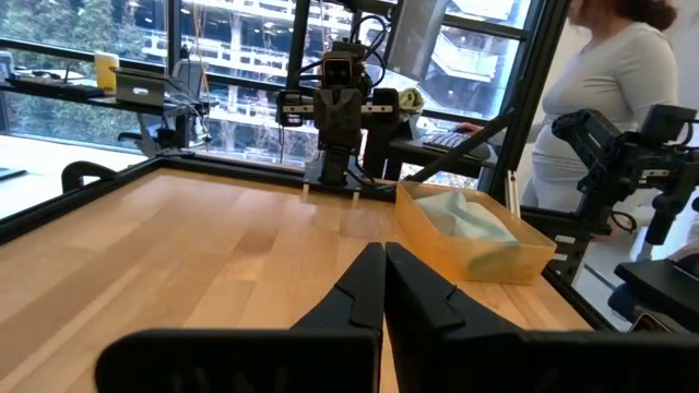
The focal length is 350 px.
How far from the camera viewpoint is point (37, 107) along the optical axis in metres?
3.220

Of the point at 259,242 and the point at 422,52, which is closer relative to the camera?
the point at 259,242

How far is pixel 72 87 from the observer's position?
6.149 ft

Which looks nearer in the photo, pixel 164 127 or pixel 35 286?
pixel 35 286

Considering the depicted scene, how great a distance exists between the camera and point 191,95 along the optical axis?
2.315 meters

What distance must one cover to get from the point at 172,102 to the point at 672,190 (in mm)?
2166

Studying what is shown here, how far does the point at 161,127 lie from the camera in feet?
7.453

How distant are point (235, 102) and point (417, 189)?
2.839 m

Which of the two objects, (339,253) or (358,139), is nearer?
(339,253)

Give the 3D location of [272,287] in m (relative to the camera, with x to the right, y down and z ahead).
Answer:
(-0.092, 0.101, 0.407)

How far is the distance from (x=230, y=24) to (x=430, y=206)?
2.989 m

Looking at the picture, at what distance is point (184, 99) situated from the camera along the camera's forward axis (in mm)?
2125

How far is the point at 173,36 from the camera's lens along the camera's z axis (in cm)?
276.7

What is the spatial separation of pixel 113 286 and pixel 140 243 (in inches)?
3.76

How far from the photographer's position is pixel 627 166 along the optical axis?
2.317ft

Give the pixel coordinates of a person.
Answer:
[591,98]

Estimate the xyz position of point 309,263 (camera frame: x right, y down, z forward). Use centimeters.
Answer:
(-5.8, 8.5, 47.3)

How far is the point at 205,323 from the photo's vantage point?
33.3cm
